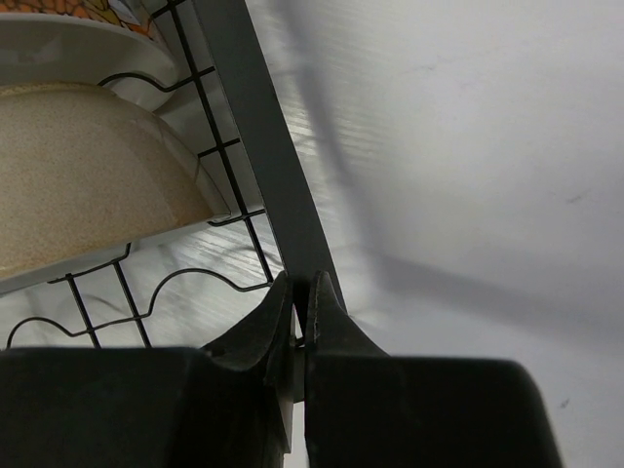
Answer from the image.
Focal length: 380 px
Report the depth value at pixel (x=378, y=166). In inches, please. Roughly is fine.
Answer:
7 inches
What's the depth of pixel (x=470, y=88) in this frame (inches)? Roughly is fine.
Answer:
7 inches
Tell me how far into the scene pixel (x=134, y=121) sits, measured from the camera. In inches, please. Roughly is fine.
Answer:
6 inches
